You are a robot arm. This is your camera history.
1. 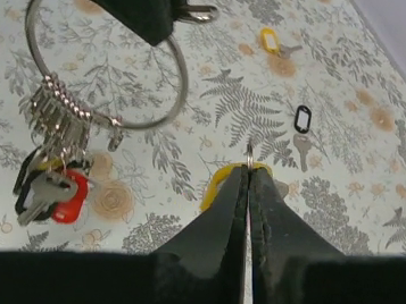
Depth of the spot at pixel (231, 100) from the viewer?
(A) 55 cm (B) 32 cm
A
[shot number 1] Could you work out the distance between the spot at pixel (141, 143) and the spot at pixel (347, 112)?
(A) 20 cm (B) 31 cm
B
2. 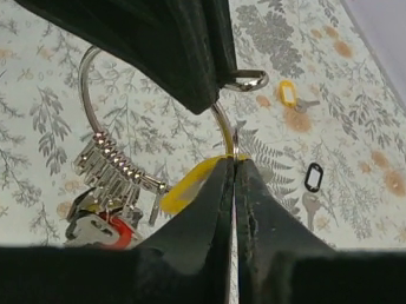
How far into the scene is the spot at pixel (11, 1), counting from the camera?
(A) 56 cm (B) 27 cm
A
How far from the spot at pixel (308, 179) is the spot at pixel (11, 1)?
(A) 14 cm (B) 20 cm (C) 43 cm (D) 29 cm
C
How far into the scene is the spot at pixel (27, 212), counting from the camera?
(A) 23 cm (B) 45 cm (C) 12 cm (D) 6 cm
B
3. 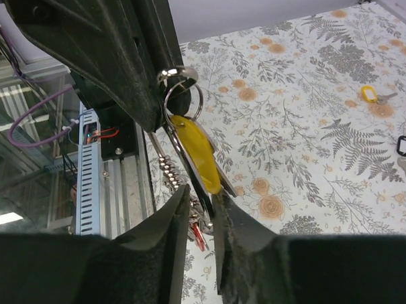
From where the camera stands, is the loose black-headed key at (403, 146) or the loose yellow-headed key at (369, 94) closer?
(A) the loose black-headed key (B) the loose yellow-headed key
A
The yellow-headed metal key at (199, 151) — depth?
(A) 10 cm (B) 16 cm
A
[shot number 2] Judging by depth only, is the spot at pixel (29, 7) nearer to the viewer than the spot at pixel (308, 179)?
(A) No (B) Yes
B
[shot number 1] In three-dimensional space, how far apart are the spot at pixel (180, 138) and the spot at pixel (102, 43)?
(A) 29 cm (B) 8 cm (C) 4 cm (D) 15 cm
D
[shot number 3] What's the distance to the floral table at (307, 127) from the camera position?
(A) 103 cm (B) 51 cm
B
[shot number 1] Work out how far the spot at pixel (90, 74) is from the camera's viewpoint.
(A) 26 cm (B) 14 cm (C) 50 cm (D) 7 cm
C
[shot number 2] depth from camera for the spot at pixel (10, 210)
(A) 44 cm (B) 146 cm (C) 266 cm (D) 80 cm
A
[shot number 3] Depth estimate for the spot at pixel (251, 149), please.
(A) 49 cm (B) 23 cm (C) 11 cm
A
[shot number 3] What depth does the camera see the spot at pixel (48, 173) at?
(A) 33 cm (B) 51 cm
B
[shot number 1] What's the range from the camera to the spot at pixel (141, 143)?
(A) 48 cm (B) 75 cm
A
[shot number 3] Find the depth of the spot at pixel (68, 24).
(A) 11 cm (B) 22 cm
A
